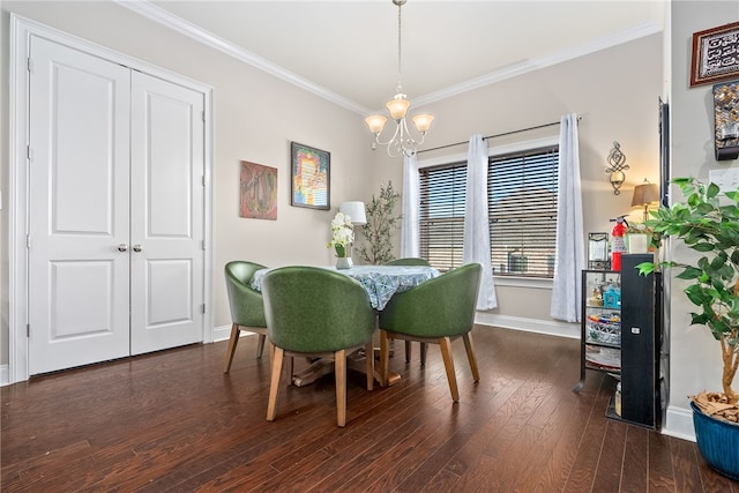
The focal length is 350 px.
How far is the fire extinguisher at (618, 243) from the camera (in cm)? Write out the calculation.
Edge pixels: (620, 216), (616, 271)
Physical size ≈ 38.5 cm
Size in the image = √((620 − 616)² + (271 − 216)²) = 55 px
Depth = focal length × physical size / size in the image = 350 × 38.5 / 55 = 245.0 cm
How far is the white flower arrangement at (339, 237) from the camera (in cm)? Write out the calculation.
Edge pixels: (344, 214), (338, 257)
Physical size ≈ 33.5 cm
Size in the image = √((344 − 338)² + (257 − 214)²) = 43 px
Depth = focal length × physical size / size in the image = 350 × 33.5 / 43 = 272.7 cm
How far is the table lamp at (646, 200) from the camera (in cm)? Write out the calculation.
Edge pixels: (653, 183), (633, 208)
Physical size ≈ 28.1 cm
Size in the image = √((653 − 633)² + (208 − 183)²) = 32 px
Depth = focal length × physical size / size in the image = 350 × 28.1 / 32 = 307.3 cm
